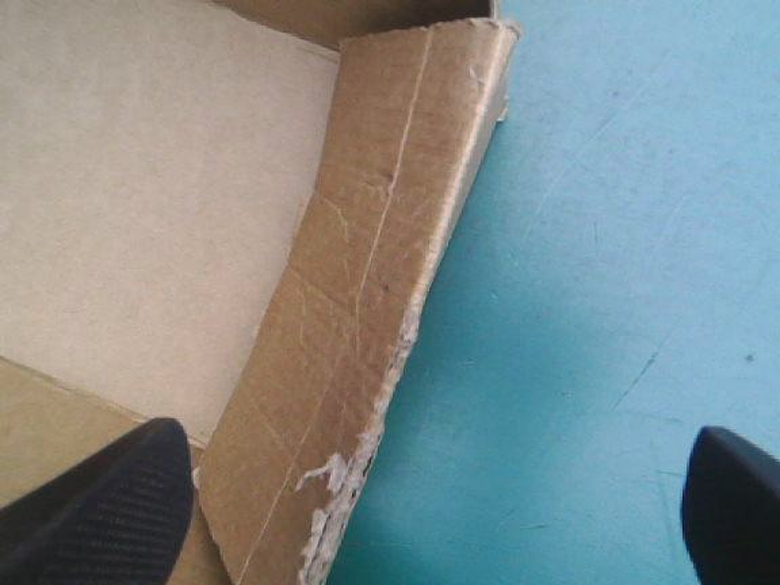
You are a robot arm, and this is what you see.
Left/right offset of the box at (176, 132) with respect to the end effector? Answer: Left: 10.7 cm
Along the approach axis only, how far from the fingertips to the box at (176, 132)? Answer: About 18.0 cm
